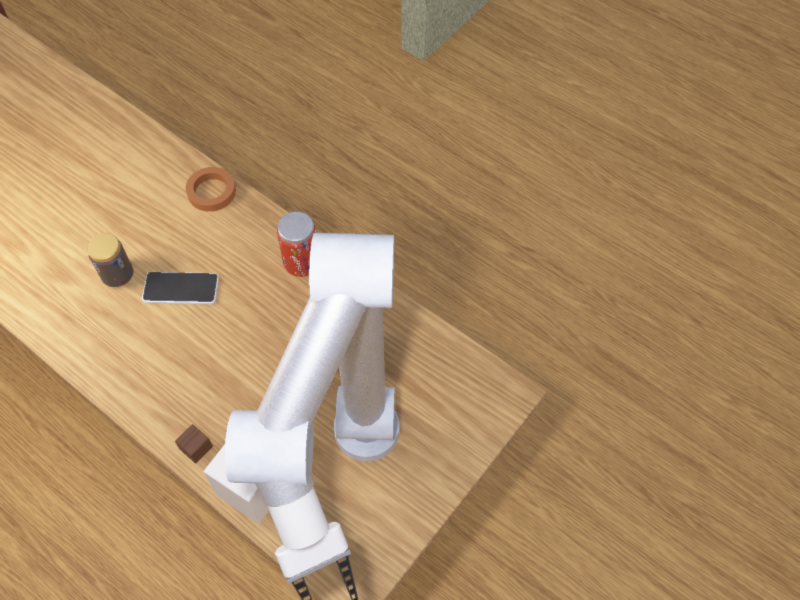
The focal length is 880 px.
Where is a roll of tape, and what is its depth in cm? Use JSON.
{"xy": [206, 176], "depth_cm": 205.6}
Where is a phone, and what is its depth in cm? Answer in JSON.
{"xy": [180, 288], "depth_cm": 190.9}
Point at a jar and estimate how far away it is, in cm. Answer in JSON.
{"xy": [110, 260], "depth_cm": 183.7}
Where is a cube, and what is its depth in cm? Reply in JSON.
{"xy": [193, 443], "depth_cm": 169.0}
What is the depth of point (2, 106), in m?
2.180
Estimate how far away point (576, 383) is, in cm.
261.4
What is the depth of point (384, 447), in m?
1.701
